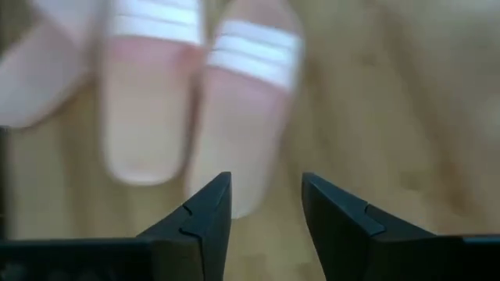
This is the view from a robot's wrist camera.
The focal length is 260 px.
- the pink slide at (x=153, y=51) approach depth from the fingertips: 16.5 centimeters
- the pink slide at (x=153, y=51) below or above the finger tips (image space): Above
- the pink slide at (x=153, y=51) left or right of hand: Left
